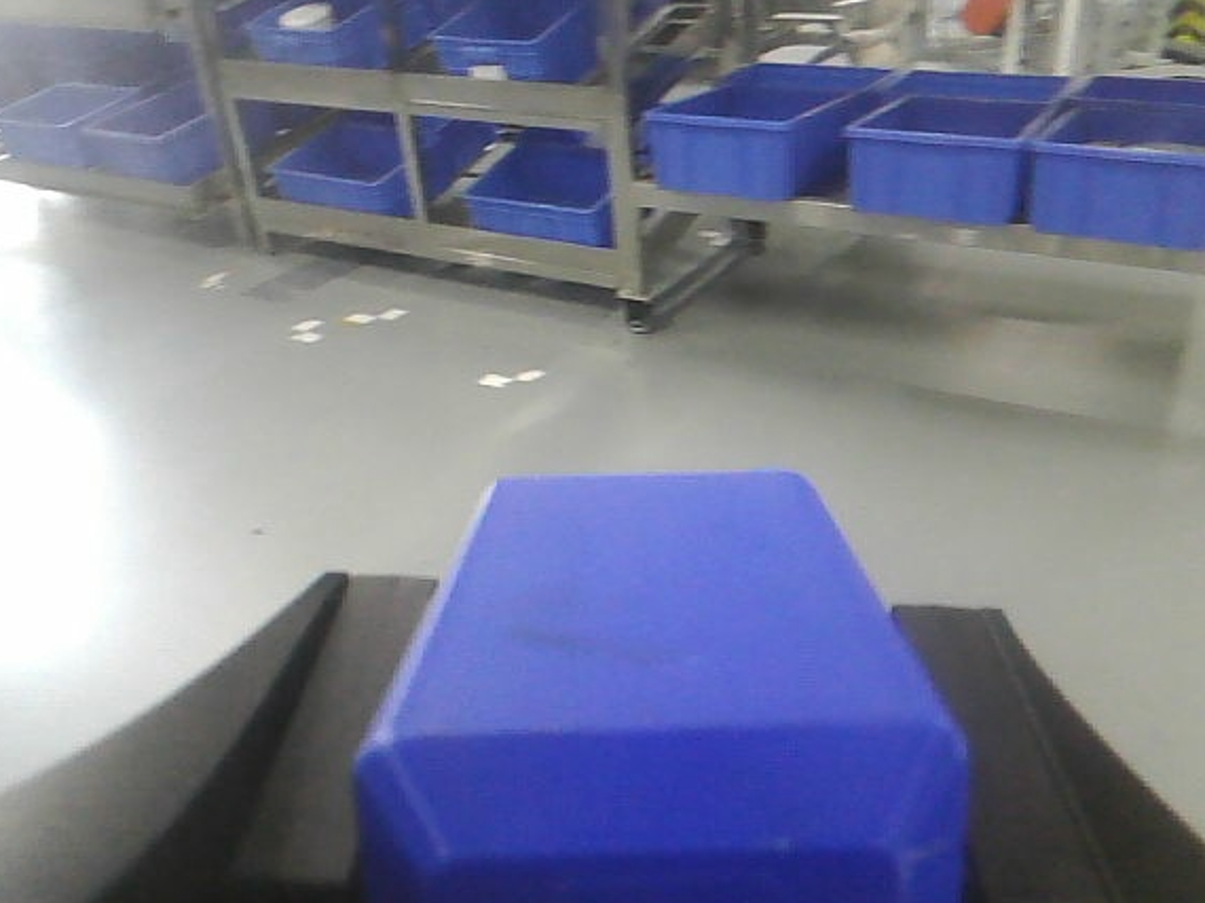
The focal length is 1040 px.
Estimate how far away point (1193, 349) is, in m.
2.293
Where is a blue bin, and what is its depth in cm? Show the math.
Pixel: (660, 739)
Endpoints: (371, 732), (958, 732)
Size in pixels = 958 − 371 = 587 px
Real size ≈ 4.5 cm
Distance = focal length × real size ÷ size in pixels = 1040 × 4.5 ÷ 587 = 8.0 cm
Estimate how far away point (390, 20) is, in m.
2.656
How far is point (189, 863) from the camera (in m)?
0.076
